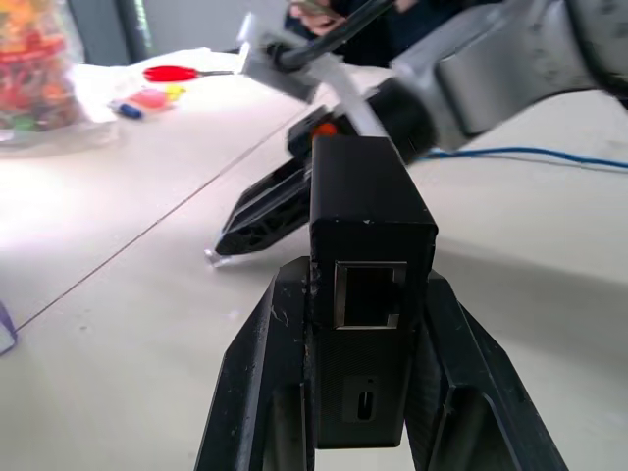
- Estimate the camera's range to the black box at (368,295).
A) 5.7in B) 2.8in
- B
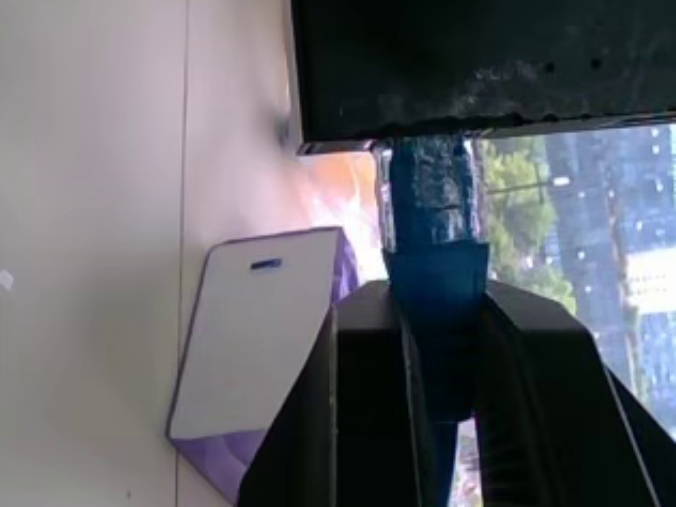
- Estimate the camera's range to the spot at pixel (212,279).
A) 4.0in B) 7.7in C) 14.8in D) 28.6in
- C
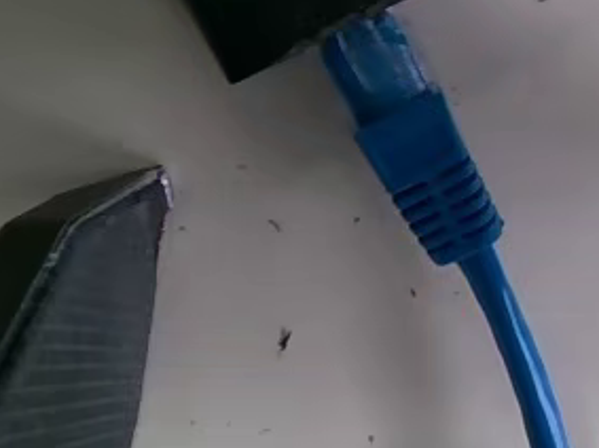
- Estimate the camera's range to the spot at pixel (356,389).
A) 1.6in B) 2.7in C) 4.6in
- C
